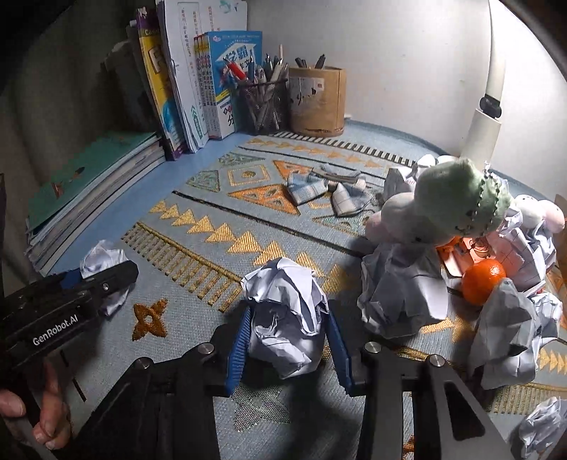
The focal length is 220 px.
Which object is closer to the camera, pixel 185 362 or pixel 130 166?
pixel 185 362

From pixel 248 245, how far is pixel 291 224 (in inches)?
1.69

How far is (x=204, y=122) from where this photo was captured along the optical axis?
32.7cm

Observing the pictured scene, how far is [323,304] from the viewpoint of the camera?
110 mm

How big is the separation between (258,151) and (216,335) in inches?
11.03

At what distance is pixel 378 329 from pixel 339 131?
12.80 inches

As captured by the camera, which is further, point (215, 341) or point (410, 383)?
point (215, 341)

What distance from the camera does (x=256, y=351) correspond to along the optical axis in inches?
3.85

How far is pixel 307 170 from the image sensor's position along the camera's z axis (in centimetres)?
25.5

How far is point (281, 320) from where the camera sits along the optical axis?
10.2cm

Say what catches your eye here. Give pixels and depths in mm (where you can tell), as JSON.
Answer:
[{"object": "orange", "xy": [482, 280]}, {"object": "lamp stem", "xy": [486, 117]}, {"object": "mat", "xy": [213, 219], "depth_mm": 207}, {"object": "green-headed plush toy", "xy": [457, 198], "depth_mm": 70}]

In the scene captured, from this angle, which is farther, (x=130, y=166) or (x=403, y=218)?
(x=130, y=166)

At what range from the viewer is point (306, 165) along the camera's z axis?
0.263 meters

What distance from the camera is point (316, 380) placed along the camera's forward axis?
112 mm

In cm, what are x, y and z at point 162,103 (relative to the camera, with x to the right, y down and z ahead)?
(-19.3, -22.8, 24.1)

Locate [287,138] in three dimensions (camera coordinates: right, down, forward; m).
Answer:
(0.003, -0.186, 0.327)

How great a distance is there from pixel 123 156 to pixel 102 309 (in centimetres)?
24.8

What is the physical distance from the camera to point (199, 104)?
29.3cm
